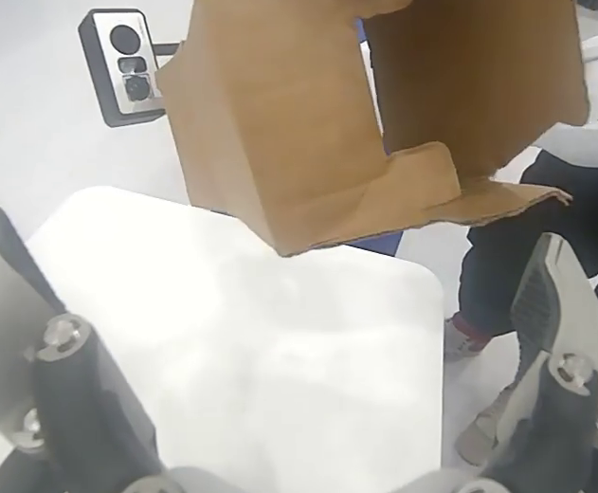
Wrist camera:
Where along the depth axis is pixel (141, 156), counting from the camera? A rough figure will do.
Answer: Roughly 185 centimeters from the viewpoint.
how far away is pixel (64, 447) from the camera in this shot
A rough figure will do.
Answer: The camera is 7 centimeters from pixel (64, 447).
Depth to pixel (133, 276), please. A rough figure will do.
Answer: 63 centimeters.
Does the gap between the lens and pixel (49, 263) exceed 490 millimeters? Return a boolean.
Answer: true
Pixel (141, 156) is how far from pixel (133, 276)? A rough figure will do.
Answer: Somewhere around 135 centimeters.
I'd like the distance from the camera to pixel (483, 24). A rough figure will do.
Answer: Around 12 centimeters.
